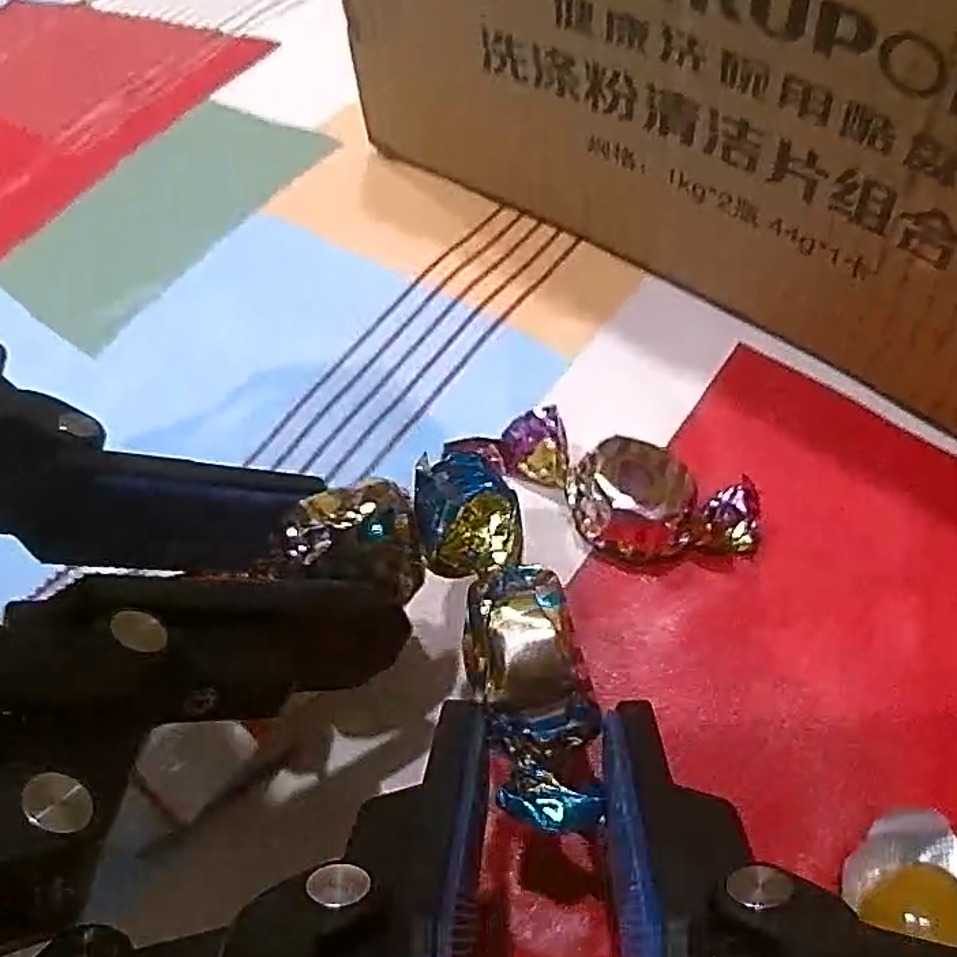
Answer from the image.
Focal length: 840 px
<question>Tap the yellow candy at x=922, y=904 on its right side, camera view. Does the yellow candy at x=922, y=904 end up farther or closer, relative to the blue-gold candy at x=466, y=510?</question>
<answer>Closer.</answer>
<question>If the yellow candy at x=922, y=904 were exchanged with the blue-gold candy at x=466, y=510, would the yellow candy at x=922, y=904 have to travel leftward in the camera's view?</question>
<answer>Yes.</answer>
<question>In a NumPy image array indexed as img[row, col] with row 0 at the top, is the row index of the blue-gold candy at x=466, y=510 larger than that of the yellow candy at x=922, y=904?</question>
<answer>No.</answer>
